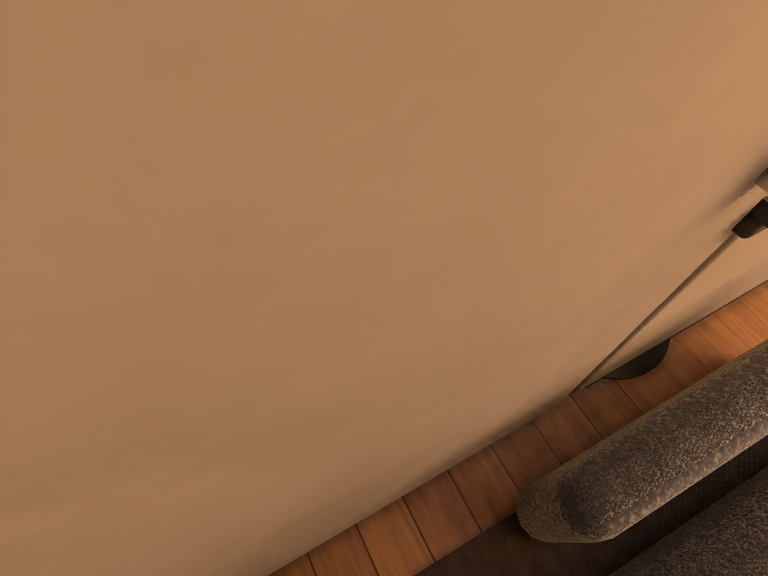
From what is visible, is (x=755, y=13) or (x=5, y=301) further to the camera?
(x=755, y=13)

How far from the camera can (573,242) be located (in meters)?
0.33

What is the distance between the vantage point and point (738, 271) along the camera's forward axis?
2.970 feet

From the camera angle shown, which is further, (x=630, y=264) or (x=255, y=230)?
(x=630, y=264)

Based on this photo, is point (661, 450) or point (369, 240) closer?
point (369, 240)

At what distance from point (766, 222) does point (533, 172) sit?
46.1 cm

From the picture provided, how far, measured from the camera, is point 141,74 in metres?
0.10

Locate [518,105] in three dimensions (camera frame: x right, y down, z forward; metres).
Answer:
(0.053, -0.071, 0.177)

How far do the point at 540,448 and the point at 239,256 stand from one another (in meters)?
1.27

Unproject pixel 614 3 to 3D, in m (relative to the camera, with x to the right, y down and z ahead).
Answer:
(0.081, -0.100, 0.159)

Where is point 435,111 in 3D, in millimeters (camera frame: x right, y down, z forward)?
(18, -62, 158)

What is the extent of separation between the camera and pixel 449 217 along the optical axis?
8.56 inches

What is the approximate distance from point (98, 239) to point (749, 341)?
1712 millimetres

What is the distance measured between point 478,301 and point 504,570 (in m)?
1.06

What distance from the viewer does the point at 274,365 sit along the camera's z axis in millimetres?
251

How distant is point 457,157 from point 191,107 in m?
0.10

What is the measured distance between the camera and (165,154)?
12.2 centimetres

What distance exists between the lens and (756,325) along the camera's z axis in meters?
1.38

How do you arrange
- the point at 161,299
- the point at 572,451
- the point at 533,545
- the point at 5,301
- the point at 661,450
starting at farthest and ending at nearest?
the point at 572,451 → the point at 533,545 → the point at 661,450 → the point at 161,299 → the point at 5,301

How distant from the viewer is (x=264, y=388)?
268 millimetres

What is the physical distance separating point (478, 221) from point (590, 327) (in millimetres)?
452

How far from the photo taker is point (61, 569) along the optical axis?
1.139ft

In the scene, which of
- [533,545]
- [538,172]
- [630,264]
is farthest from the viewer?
[533,545]
